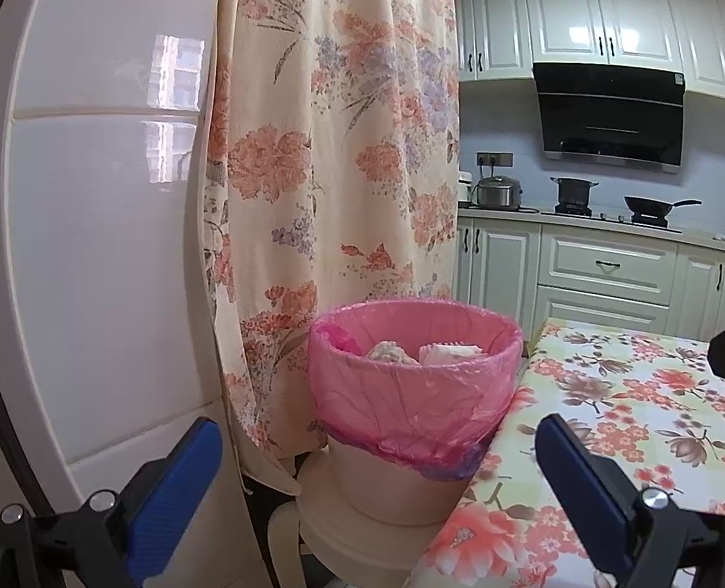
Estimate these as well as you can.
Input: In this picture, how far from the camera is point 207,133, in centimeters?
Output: Maybe 32.9 centimeters.
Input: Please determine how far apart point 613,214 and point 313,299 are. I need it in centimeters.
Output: Straight line: 219.4 centimeters.
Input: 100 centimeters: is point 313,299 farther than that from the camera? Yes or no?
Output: no
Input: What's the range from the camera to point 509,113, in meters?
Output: Approximately 2.217 meters.
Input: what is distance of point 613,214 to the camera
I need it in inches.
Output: Depth: 75.6 inches.
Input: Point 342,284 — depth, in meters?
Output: About 0.593 meters from the camera.
